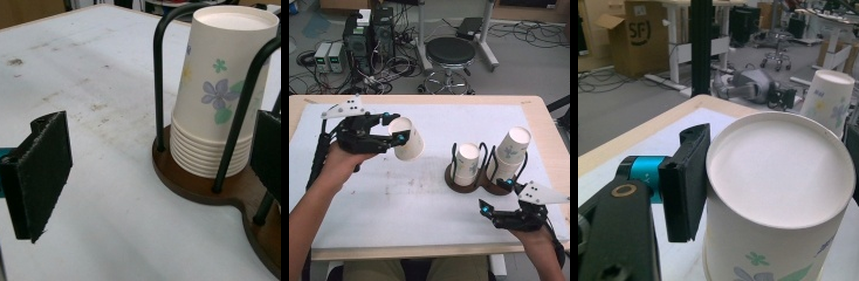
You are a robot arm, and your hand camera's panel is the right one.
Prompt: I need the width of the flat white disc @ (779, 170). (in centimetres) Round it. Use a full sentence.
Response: The real-world width of the flat white disc @ (779, 170) is close to 5 centimetres.

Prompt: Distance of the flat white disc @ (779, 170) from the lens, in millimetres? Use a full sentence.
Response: The range from the camera to the flat white disc @ (779, 170) is 92 millimetres.

